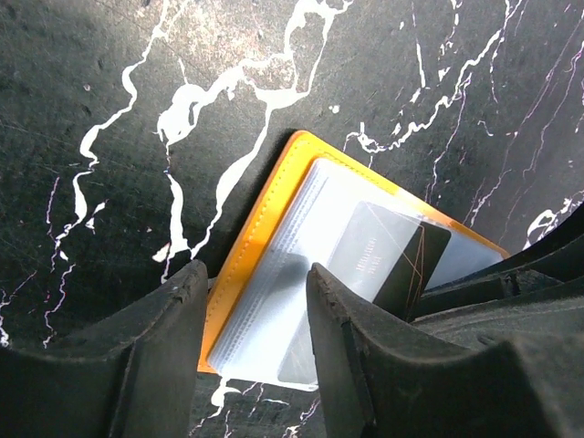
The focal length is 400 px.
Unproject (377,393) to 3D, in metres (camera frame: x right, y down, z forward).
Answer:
(0.013, 0.027, 0.061)

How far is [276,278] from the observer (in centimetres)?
15.6

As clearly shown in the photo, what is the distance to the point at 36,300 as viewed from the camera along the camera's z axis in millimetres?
124

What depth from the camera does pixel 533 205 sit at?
0.229m

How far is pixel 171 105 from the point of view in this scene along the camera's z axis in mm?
122

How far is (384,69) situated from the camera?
0.503 feet

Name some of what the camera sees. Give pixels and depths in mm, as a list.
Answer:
- grey credit card (378,260): 171 mm

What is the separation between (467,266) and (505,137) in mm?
65

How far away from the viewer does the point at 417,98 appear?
166 millimetres

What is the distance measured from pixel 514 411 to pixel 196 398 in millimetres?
162

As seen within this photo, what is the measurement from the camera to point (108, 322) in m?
0.085

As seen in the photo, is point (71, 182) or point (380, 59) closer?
point (71, 182)

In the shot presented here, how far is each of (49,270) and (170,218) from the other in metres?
0.042

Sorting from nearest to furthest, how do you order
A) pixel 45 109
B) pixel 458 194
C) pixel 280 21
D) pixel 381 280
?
1. pixel 45 109
2. pixel 280 21
3. pixel 381 280
4. pixel 458 194

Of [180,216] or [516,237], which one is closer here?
[180,216]

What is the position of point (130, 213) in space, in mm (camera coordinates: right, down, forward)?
(-54, -2, 128)

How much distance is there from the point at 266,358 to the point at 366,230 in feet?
0.223

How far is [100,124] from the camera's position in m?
0.115
